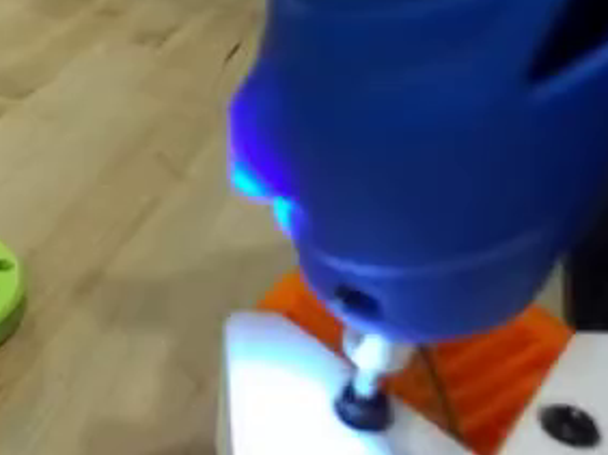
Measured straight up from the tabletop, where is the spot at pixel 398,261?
0.227 m
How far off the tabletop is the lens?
0.282 m
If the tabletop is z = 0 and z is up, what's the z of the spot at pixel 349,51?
0.252 m
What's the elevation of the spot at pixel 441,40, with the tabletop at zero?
0.256 m
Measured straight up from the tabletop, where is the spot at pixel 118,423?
0.000 m
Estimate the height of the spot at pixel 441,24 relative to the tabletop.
0.257 m
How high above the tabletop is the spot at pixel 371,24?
0.256 m
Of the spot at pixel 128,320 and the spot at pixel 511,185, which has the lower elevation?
the spot at pixel 128,320
